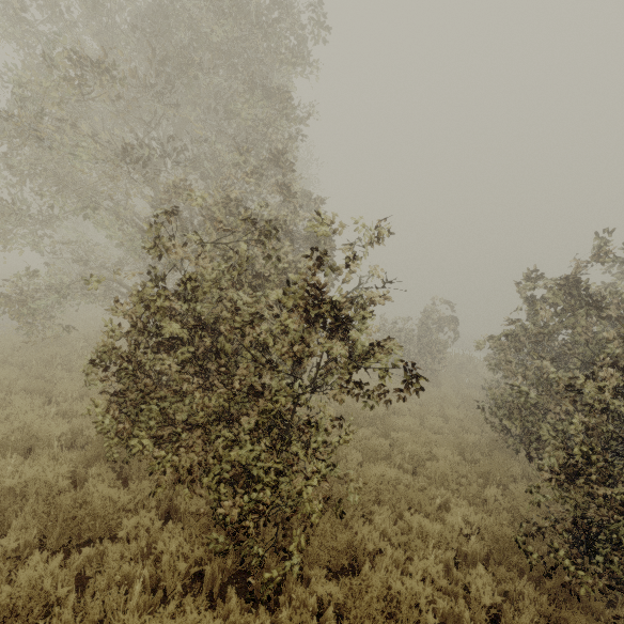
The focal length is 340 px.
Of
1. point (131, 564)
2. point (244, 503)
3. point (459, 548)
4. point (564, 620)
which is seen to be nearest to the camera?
point (244, 503)

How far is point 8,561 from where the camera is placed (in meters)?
3.57

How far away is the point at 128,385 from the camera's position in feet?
13.7

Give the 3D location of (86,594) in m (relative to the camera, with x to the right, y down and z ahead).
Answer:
(-2.46, 3.09, 3.69)

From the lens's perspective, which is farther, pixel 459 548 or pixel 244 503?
pixel 459 548

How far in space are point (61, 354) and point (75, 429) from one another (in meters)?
4.41

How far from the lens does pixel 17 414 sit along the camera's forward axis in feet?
21.3

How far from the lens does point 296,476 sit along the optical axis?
156 inches

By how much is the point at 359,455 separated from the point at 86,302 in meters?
9.85

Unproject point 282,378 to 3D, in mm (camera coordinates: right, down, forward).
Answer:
(-324, 751, 3783)

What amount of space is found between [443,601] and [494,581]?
0.94 meters

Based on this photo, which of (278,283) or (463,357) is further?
(463,357)

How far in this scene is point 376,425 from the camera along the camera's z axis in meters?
9.70

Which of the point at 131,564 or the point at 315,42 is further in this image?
the point at 315,42

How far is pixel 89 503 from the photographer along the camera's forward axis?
171 inches

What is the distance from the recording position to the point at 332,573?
15.1ft

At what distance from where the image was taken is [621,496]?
3.94m

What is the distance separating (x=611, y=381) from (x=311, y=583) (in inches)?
175

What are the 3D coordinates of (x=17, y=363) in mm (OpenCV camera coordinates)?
(-8058, 1445, 9420)

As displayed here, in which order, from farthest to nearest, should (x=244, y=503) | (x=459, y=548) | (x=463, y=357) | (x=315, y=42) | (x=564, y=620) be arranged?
(x=463, y=357)
(x=315, y=42)
(x=459, y=548)
(x=564, y=620)
(x=244, y=503)

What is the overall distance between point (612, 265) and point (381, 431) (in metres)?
8.24

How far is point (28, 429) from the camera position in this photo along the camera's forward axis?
584 cm

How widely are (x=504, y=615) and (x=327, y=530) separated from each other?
2.34m
